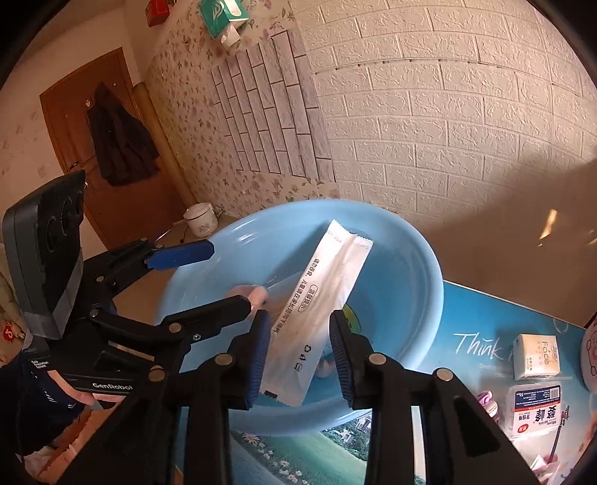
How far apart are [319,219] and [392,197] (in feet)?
1.66

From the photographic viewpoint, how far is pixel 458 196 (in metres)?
0.51

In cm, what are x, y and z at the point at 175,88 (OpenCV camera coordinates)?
(-80.0, -108.8, 101.4)

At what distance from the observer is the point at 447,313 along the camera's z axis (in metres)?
0.21

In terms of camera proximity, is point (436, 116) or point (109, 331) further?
point (436, 116)

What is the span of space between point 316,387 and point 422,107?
2.039ft

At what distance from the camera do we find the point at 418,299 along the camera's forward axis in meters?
0.15

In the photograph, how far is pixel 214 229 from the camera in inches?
65.97

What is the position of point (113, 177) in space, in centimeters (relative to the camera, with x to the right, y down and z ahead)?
(-152.9, -65.6, 133.9)

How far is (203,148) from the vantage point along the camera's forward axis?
1282 millimetres

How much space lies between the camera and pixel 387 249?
21.8 cm

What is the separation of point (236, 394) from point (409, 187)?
69.4 centimetres

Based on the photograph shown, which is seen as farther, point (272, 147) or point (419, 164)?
point (272, 147)

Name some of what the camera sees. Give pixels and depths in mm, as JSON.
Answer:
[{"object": "blue basin", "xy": [422, 268], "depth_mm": 162}]

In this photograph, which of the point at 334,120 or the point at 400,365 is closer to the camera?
the point at 400,365

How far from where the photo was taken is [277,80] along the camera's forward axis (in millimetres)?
630

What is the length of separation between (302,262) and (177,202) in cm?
212.3

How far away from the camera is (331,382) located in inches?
7.24
